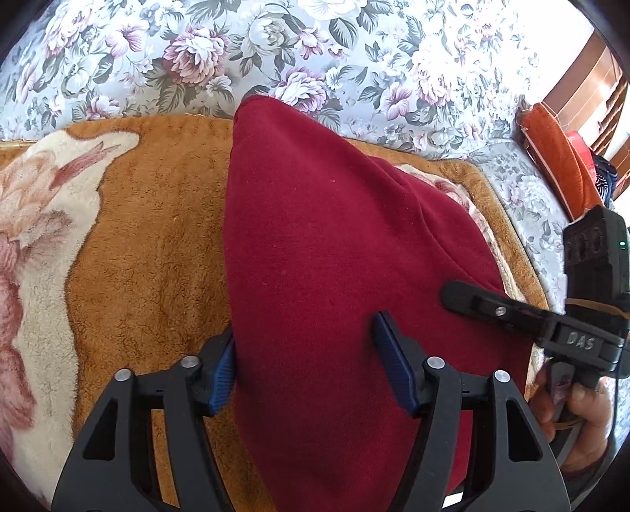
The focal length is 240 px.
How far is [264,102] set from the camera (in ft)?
0.45

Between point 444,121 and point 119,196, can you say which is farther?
point 444,121

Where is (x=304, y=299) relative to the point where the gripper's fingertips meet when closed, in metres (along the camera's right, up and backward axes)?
(-0.003, 0.018, 0.033)

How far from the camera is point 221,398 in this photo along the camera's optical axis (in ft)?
0.23

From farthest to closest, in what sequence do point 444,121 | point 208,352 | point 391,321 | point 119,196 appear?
point 444,121 → point 119,196 → point 391,321 → point 208,352

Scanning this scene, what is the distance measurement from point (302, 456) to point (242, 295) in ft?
0.25

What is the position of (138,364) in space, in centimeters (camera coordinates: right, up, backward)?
(-10.4, -6.4, -10.8)

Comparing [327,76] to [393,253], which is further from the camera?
[327,76]

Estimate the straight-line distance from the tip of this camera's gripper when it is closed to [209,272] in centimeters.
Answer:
7.9

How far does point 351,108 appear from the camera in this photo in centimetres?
30.5

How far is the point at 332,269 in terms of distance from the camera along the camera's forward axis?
10.9 centimetres

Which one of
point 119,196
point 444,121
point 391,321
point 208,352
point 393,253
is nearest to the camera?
point 208,352

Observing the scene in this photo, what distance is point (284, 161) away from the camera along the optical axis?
4.66 inches

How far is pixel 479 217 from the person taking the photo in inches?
13.41

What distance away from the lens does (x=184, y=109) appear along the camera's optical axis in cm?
24.1

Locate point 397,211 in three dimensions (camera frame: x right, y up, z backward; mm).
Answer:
(54, 29, -143)

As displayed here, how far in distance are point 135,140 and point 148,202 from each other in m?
0.12

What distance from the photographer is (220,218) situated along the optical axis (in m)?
0.18

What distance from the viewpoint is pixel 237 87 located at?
24.3cm

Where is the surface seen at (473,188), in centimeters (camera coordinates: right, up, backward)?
(30.4, 13.0, -37.1)

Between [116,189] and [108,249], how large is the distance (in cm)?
6.6

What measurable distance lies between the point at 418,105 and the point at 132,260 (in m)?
0.44

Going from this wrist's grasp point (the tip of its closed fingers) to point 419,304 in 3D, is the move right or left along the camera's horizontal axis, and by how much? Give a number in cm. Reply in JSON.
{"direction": "right", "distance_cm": 6.1}

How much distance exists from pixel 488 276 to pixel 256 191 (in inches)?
6.23

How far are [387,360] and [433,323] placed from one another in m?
0.05

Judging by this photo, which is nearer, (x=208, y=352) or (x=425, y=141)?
(x=208, y=352)

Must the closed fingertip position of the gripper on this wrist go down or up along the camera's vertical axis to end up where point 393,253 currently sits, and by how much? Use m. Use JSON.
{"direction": "up", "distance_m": 0.037}
